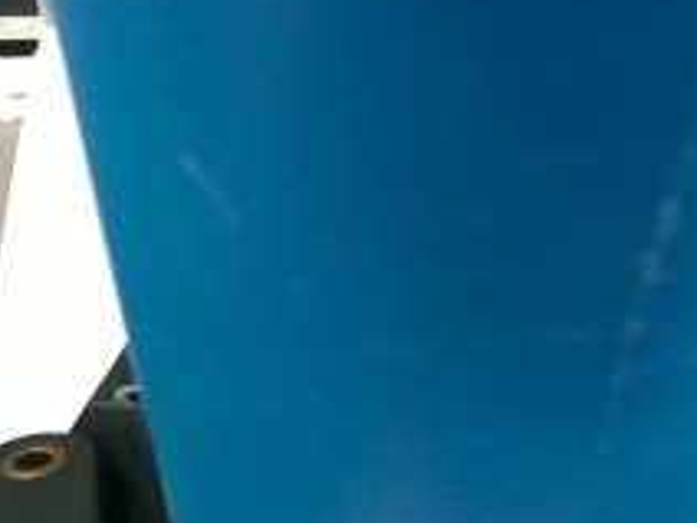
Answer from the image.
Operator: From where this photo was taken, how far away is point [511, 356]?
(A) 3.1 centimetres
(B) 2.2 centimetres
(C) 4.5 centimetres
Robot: C
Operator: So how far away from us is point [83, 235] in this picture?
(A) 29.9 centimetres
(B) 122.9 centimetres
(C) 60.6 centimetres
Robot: A
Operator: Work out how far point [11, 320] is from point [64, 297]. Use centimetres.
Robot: 2.1 centimetres
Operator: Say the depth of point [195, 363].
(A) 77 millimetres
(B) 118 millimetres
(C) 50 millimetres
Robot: C
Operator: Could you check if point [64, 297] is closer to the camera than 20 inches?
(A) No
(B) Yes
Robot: B
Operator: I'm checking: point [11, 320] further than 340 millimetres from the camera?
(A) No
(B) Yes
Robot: A
